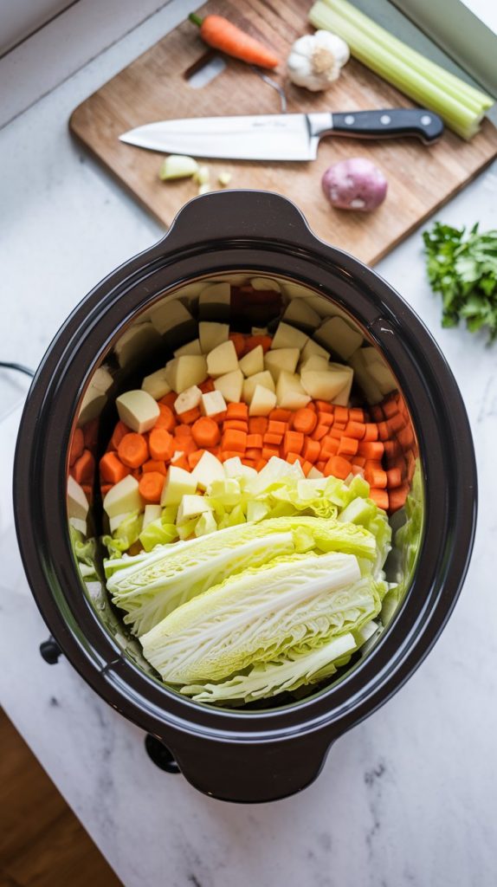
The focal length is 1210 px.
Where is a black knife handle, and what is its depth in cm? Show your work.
Position in the image: (389, 124)
Edge pixels: (333, 123), (443, 125)
Size in pixels = √((443 - 333)² + (125 - 123)²) = 110 px
Actual size ≈ 10.1 cm
Distance = focal length · actual size / size in pixels = 1210 · 10.1 / 110 = 111.1 cm
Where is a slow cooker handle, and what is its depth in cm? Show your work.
Position in the image: (252, 767)
Edge pixels: (179, 767), (322, 765)
Size in pixels = √((322 - 179)² + (767 - 765)²) = 143 px
Actual size ≈ 10.3 cm
Distance = focal length · actual size / size in pixels = 1210 · 10.3 / 143 = 87.2 cm
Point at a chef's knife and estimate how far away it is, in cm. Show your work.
Position in the image: (280, 132)
Edge pixels: (121, 140), (443, 124)
Size in pixels = √((443 - 121)² + (140 - 124)²) = 322 px
Actual size ≈ 29.7 cm
Distance = focal length · actual size / size in pixels = 1210 · 29.7 / 322 = 111.6 cm
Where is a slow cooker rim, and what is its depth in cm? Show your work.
Position in the image: (46, 374)
Edge pixels: (156, 247), (344, 726)
Size in pixels = √((344 - 156)² + (726 - 247)²) = 515 px
Actual size ≈ 38.5 cm
Distance = focal length · actual size / size in pixels = 1210 · 38.5 / 515 = 90.5 cm
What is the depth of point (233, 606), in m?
0.900
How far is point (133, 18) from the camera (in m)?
1.169
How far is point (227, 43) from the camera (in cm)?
112.6
